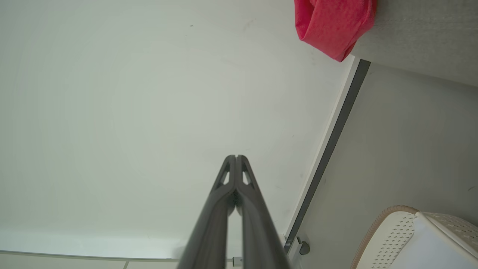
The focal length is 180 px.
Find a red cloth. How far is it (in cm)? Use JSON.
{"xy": [332, 21], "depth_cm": 18.1}
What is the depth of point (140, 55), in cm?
54.8
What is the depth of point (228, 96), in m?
0.632
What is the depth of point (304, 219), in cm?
97.7
